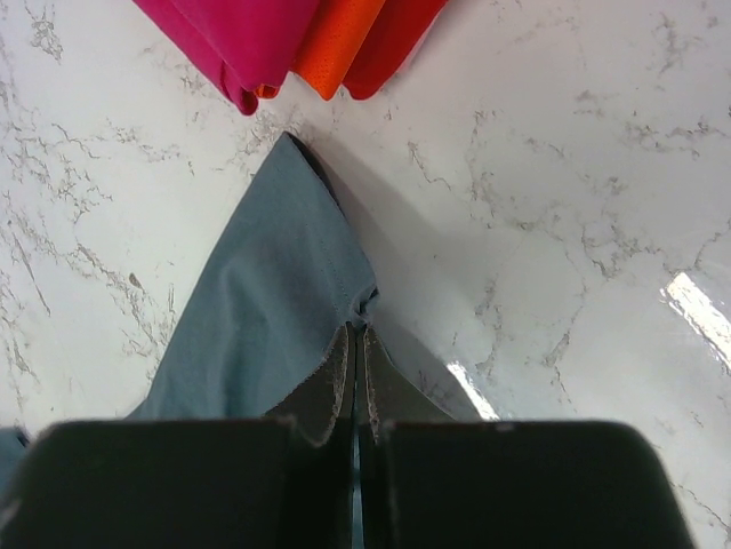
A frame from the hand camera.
Checking point (422, 396) against point (96, 371), the farther from the camera turns out to be point (96, 371).
For point (119, 38) versus point (543, 359), the deeper object is point (119, 38).
The estimated distance from point (704, 81) to point (543, 359) is 11.0 centimeters.
The distance from the camera to point (267, 133) is 23.9 centimeters.
